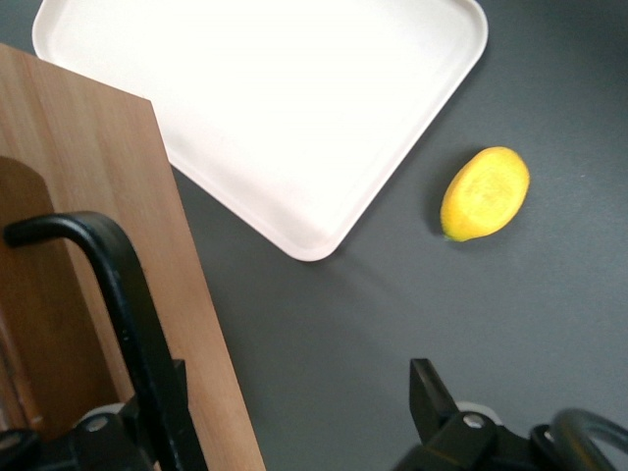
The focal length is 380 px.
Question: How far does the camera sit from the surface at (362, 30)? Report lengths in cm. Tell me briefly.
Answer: Maybe 33.3 cm.

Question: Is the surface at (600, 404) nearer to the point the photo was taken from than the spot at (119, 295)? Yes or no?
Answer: No

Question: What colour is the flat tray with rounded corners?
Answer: The tray is white.

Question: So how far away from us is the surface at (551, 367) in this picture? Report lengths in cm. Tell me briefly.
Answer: About 35.1 cm.

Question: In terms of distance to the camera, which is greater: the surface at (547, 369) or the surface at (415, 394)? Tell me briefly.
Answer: Looks like the surface at (547, 369).

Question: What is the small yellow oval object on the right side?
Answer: It looks like a lemon.

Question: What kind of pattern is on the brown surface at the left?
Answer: Wood grain

